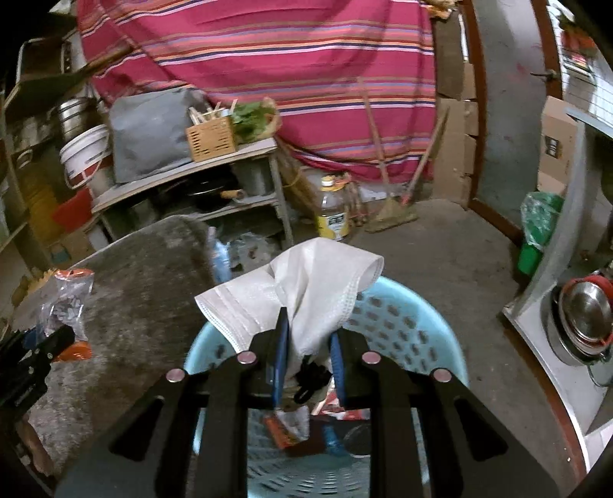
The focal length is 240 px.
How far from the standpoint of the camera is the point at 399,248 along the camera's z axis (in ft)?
3.501

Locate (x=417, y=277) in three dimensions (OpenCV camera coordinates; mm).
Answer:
(460, 107, 915)

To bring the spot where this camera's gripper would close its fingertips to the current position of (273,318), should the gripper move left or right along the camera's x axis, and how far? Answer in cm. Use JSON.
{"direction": "left", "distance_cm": 2.0}

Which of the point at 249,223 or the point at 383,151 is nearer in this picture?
the point at 249,223

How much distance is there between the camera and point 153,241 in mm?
395

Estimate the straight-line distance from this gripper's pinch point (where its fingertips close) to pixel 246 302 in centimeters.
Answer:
3.8

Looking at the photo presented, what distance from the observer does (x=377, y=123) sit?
1.080m

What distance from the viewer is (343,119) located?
1.047 metres

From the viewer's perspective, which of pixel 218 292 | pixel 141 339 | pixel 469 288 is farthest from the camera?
pixel 469 288

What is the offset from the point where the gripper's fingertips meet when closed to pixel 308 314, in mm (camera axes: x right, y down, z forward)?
(-1, -7, -23)

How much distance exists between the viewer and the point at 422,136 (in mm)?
1161

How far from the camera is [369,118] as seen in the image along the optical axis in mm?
1055

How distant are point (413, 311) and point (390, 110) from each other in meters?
1.214

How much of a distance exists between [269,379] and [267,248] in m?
0.970

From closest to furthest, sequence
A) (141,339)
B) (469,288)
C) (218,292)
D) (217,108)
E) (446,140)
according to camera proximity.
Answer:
(218,292) < (141,339) < (217,108) < (469,288) < (446,140)

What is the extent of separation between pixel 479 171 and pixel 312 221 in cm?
106.0

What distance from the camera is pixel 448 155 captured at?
1205 millimetres

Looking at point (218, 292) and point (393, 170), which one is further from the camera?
point (393, 170)

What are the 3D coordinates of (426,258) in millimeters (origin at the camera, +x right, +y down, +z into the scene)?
(547, 30, 990)

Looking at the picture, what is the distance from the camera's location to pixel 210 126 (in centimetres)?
64.2

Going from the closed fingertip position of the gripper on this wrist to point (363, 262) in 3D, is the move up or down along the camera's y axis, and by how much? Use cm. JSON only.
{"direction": "up", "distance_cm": 3.1}

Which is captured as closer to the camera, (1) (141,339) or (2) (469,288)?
(1) (141,339)

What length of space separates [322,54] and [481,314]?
131.9 cm

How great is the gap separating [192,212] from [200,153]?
266 millimetres

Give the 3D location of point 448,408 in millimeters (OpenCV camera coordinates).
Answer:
(39, 44, 46)

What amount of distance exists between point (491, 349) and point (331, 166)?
111.7 centimetres

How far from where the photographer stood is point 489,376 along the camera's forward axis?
516mm
